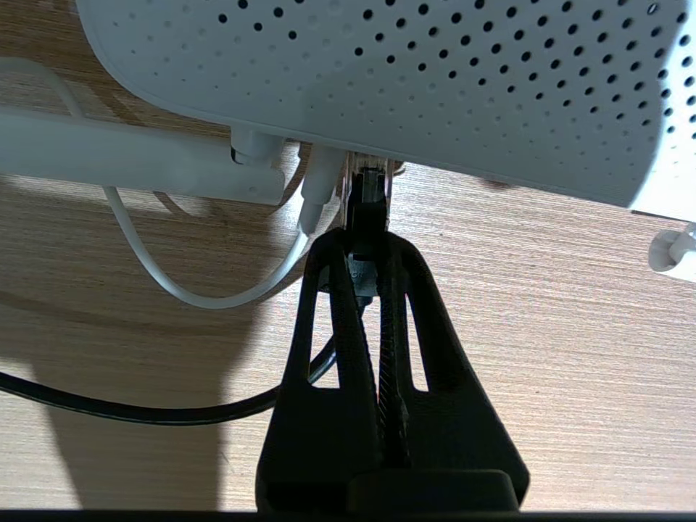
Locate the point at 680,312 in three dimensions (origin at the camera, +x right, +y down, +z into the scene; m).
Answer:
(0.135, 0.021, 0.198)

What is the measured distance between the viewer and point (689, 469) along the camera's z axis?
0.262 metres

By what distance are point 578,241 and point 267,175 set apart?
118mm

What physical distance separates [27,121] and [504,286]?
15.6 cm

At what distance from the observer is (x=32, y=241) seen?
149 mm

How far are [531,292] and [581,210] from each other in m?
0.036

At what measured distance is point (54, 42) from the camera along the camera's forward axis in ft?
0.396

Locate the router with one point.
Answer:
(437,80)

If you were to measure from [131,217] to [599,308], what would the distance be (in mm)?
177

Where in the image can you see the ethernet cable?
(75, 402)

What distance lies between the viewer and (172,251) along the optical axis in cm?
15.7

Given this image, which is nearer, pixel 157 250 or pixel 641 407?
pixel 157 250

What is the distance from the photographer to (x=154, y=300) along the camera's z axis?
0.167 metres

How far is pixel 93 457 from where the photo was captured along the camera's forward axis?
0.211m

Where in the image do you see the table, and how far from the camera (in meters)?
(583, 362), 0.208 meters

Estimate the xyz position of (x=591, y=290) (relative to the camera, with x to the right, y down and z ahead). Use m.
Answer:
(0.093, 0.011, 0.186)

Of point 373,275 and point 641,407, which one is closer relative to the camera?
point 373,275

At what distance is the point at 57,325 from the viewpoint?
0.554 feet

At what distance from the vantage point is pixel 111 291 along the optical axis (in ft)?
0.535

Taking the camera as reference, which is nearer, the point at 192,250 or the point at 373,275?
the point at 373,275
